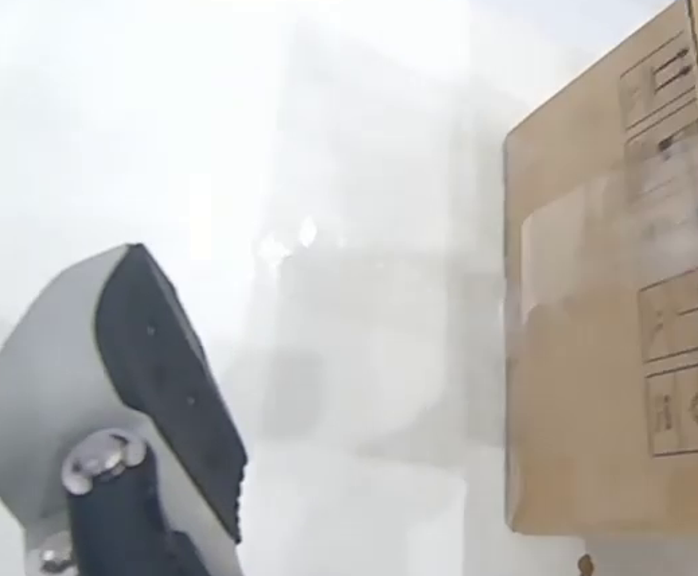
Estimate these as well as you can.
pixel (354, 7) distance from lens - 38 cm
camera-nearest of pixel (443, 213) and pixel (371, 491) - Pixel (371, 491)
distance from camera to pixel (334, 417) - 31 cm
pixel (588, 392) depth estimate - 28 cm
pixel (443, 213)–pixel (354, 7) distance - 14 cm
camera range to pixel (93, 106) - 31 cm
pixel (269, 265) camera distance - 32 cm
